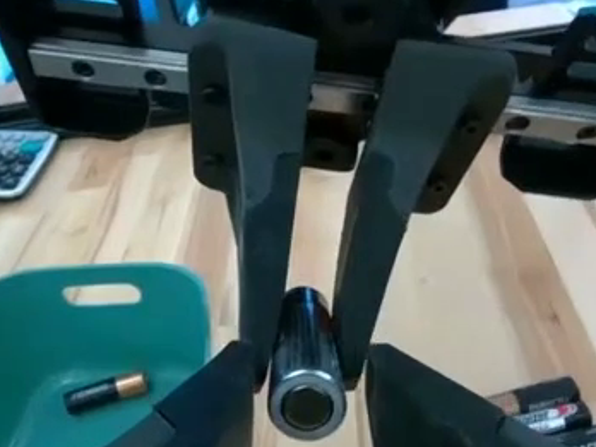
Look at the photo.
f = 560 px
Q1. If this photo were flipped left-to-right, would the silver-and-black battery at (305,401) appear to the left or right of the black-and-copper battery at (124,387)?
A1. left

Q2. If a flash went off at the camera, which object would its light reach last, the silver-and-black battery at (305,401) or the black-and-copper battery at (124,387)?
A2. the black-and-copper battery

Q3. To get the black-and-copper battery at (124,387) sharp after focusing on the silver-and-black battery at (305,401), would the focus have to move closer in?
A3. no

Q4. To tow the black-and-copper battery at (124,387) further from the centre of the photo, which side of it should the rope be tied to, right or left?
A4. left

